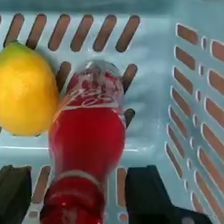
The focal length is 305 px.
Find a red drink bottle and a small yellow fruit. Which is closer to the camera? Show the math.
Red drink bottle: at (83, 148), depth ≈ 16.8 cm
Small yellow fruit: at (22, 89), depth ≈ 25.2 cm
Depths: 16.8 < 25.2
Closer to the camera: red drink bottle
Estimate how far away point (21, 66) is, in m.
0.25
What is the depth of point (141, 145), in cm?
32.3
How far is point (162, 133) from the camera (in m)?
0.31
